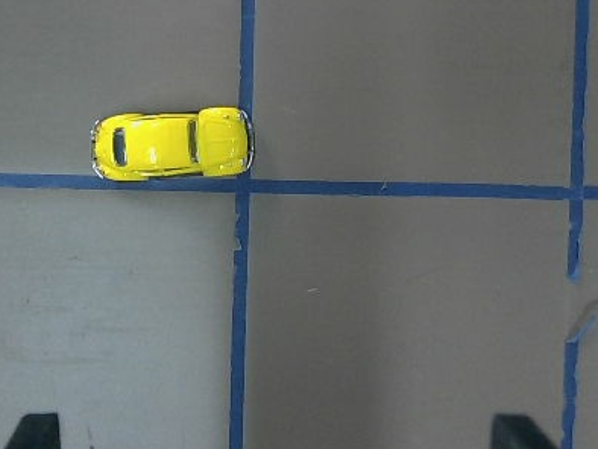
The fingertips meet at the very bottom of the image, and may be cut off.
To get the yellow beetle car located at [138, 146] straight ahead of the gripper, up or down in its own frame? up
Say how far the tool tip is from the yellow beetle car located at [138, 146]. 324 mm
